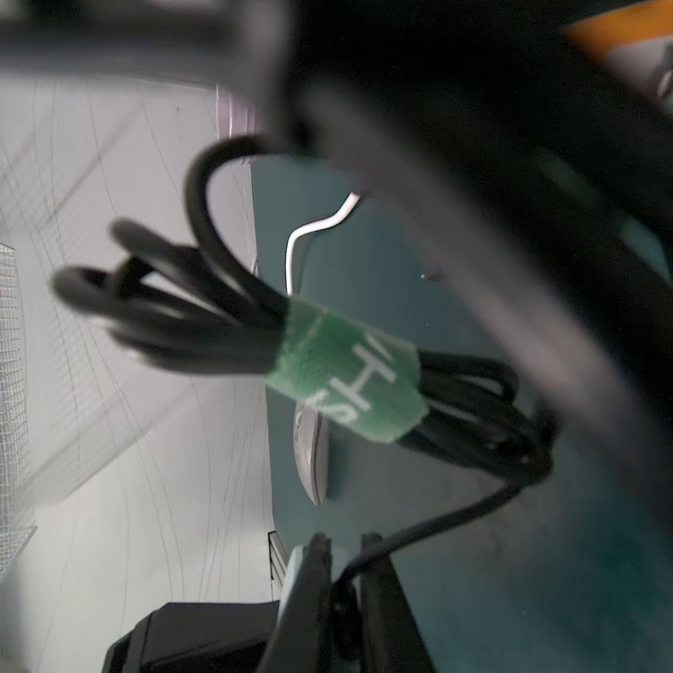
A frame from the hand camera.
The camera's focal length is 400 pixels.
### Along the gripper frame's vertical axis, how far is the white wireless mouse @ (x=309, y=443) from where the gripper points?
17.1 cm down

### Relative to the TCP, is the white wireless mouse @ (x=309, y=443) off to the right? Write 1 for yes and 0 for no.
0

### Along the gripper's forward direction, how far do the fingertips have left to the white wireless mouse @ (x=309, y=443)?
23.1 cm

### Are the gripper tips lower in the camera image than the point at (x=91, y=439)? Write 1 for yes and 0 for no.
1

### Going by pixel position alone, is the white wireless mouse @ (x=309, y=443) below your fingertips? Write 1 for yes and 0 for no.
0

